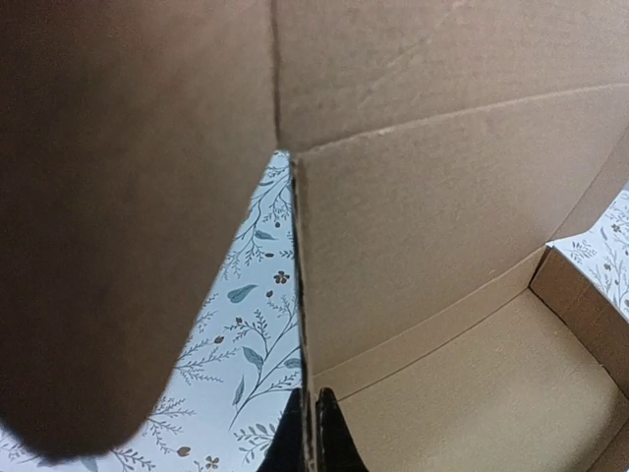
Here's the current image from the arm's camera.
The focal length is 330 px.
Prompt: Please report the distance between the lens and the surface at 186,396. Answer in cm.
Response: Approx. 25.5 cm.

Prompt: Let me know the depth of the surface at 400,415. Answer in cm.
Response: Approx. 22.3 cm.

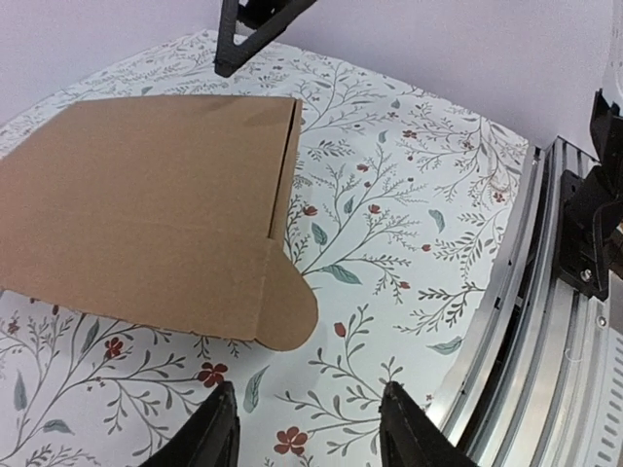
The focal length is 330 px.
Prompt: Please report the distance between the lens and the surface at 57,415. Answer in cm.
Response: Approx. 15.1 cm.

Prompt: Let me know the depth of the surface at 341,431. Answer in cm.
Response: Approx. 16.8 cm.

